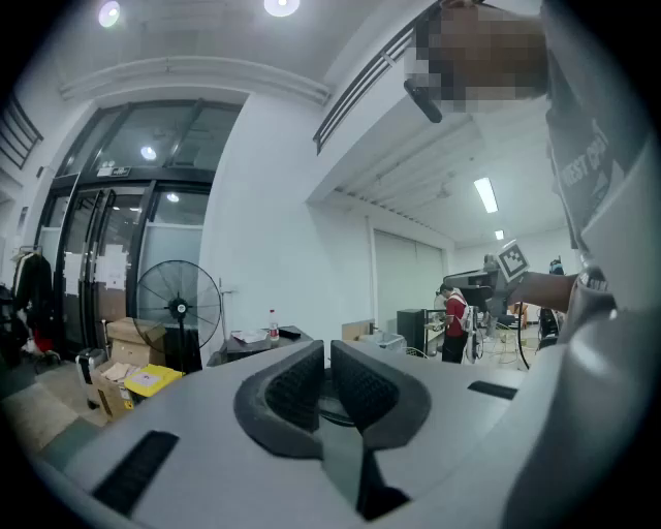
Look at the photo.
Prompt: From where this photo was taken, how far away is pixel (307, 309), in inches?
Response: 71.6 in.

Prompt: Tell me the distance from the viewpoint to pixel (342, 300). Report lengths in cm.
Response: 209.4 cm.

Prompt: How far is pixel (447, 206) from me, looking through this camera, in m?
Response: 2.376 m.

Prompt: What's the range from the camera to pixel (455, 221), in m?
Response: 2.970 m.

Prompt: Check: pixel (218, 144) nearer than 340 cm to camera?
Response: Yep.

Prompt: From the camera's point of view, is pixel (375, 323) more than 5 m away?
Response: Nope.

